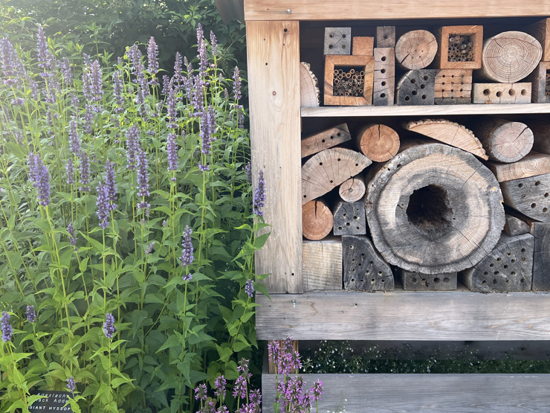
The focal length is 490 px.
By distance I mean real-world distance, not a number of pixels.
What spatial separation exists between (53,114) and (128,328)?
1323 millimetres

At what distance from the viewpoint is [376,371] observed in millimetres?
3885

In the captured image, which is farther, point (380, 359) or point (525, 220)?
point (380, 359)

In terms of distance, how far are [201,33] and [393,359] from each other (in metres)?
3.00

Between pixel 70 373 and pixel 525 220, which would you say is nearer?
pixel 70 373

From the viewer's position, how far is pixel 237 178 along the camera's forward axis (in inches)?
124

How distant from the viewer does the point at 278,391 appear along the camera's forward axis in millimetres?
2629

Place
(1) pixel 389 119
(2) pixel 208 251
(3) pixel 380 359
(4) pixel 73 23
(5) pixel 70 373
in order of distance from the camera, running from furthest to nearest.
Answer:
(4) pixel 73 23 → (3) pixel 380 359 → (1) pixel 389 119 → (2) pixel 208 251 → (5) pixel 70 373

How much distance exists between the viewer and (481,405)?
3.00 meters

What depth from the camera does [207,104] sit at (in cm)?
354

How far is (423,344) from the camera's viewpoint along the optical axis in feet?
13.9

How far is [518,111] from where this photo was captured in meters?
2.77

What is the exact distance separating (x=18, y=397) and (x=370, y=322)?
6.30ft

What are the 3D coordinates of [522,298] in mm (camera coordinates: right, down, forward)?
(1497, 559, 2887)

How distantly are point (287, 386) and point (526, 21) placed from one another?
2926mm

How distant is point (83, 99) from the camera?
12.1 feet

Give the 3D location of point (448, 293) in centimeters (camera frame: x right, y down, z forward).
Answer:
(106, 53, 293)

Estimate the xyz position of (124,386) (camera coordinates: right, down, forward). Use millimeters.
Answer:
(-775, 928, 2488)

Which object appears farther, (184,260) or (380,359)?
(380,359)

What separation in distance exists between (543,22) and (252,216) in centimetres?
204

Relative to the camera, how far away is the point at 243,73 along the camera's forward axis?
585 centimetres

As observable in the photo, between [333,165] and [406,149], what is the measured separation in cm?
44

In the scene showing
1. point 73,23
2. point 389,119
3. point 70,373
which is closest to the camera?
point 70,373
